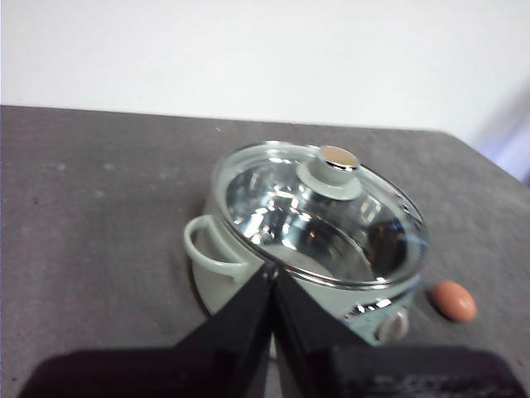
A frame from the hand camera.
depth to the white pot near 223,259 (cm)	34.0
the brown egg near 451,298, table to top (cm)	3.3
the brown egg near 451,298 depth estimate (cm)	49.5
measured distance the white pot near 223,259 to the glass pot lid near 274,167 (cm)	17.0
